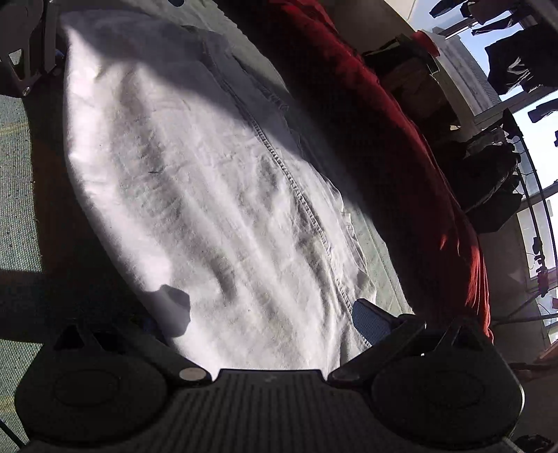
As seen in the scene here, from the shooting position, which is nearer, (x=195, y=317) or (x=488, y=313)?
(x=195, y=317)

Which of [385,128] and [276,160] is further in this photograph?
[385,128]

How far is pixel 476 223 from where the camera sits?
128.8 centimetres

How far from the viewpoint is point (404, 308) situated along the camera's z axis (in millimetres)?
385

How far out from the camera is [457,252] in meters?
0.440

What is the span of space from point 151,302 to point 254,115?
8.75 inches

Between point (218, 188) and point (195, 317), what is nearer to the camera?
point (195, 317)

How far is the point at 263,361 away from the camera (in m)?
0.163

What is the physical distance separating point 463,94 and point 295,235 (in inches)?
90.37

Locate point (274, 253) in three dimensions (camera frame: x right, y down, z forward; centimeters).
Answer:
(0.4, 1.1, 20.2)

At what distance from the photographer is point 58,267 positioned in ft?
0.325

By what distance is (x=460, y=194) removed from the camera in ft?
3.259

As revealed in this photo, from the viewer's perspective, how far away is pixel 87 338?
6.4cm

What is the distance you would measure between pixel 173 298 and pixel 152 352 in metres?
0.073

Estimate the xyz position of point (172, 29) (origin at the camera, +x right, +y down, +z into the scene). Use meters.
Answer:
(-0.123, -0.268, 0.233)

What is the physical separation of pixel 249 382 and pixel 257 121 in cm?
26.1

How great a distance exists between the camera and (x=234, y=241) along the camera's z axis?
0.177 metres

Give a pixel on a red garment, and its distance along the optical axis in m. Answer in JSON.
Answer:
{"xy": [401, 139], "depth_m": 0.422}

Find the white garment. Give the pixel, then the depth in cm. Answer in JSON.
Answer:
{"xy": [195, 181], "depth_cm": 17.3}
